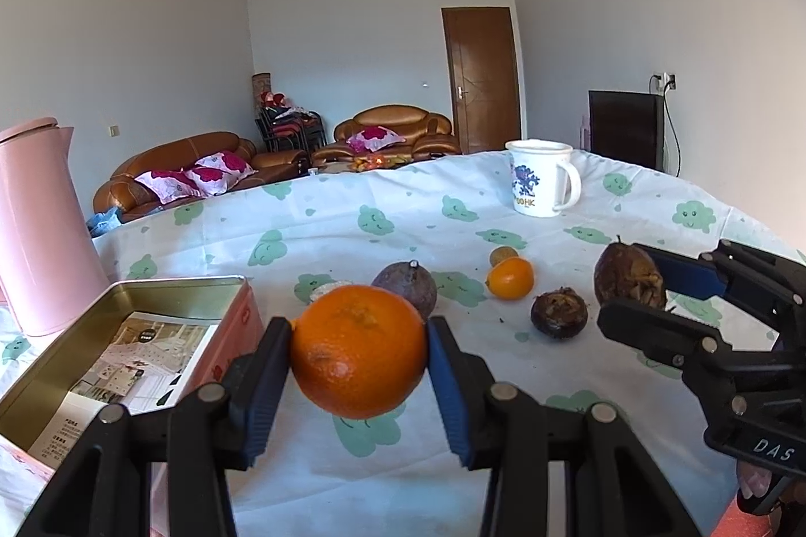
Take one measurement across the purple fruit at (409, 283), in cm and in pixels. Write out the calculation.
Real size ≈ 4.5 cm
Opposite edges: (386, 267), (436, 301)
Apparent size = √((436 − 386)² + (301 − 267)²) = 60 px
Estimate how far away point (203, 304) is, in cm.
27.7
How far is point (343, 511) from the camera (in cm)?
12.4
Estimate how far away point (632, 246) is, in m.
0.117
